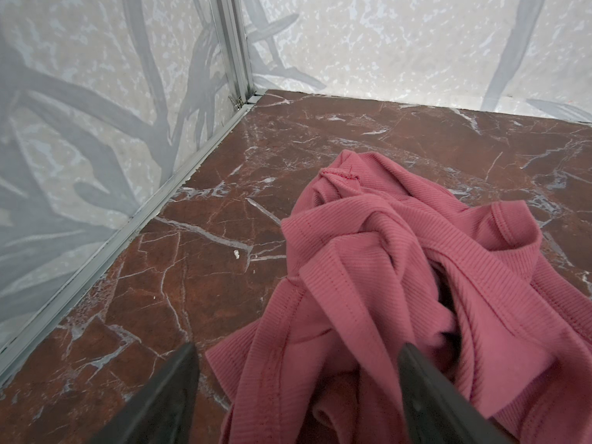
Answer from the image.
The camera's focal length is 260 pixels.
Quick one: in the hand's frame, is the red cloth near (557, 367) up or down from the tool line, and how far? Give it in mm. 32 mm down.
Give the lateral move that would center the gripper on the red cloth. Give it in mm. 125 mm right.
